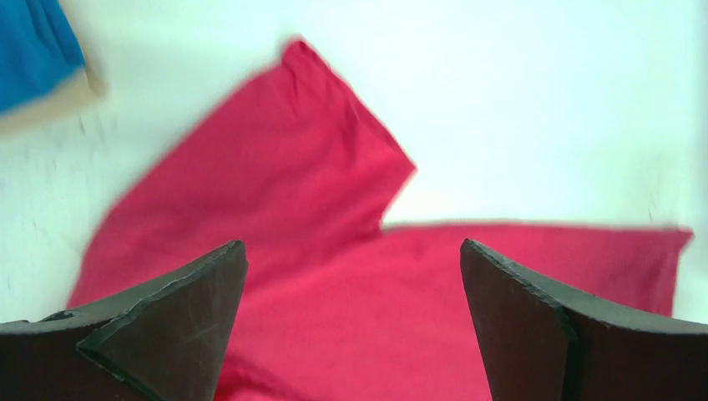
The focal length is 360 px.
Compared with the spot at pixel (173,29), is the spot at pixel (616,129) farther from the camera? Return a boolean.

True

distance camera the spot at pixel (624,267)
Report lengths in cm. Roughly is fine.

40

If I'm looking through this camera, how far away is the spot at pixel (252,252)? Report lengths in cm. Roughly is fine.

29

For this image, is the spot at pixel (422,281) less than 49 centimetres away from the camera? Return a boolean.

True

How far does the spot at pixel (55,149) lie from the point of view of this shot? Report lengths in cm. Roughly is fine.

25

How far does the camera sit from the spot at pixel (275,145)? Report lengths in cm. Roughly is fine.

29

Judging from the image, how far is the spot at pixel (252,252) from the spot at pixel (173,29)? Report lengths in cm. Roughly is fine.

18

